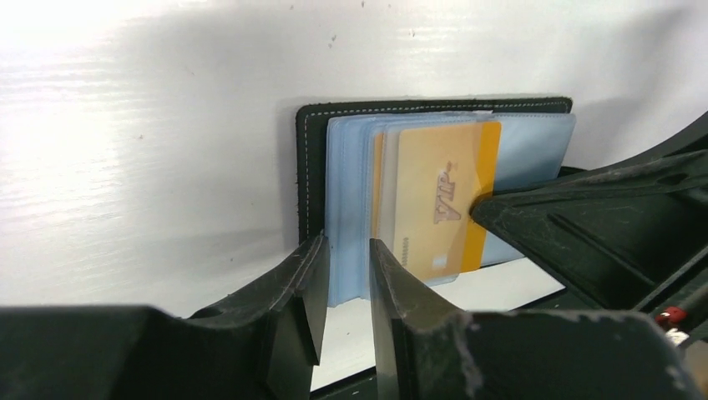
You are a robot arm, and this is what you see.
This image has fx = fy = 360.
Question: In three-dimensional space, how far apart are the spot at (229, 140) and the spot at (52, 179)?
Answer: 59 mm

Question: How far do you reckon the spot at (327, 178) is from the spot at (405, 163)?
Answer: 36 mm

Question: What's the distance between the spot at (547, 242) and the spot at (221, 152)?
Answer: 151 mm

